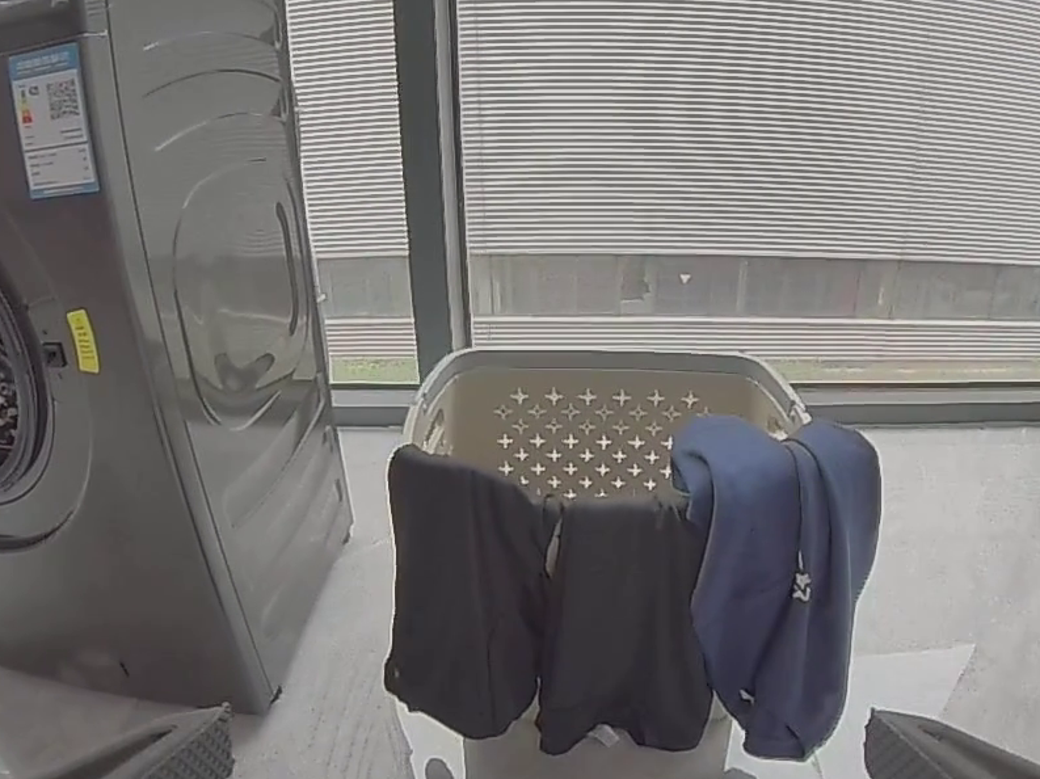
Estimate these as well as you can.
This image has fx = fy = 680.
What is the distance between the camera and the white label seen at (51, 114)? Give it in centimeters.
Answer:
The camera is 41.4 centimeters from the white label seen at (51, 114).
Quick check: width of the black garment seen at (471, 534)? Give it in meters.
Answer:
Around 0.134 meters across.
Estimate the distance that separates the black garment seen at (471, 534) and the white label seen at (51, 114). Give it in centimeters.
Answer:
It's about 46.0 centimeters.
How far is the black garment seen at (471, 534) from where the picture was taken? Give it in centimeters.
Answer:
Roughly 55.3 centimeters.
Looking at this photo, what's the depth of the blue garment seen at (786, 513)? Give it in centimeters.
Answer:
51.7 centimeters.
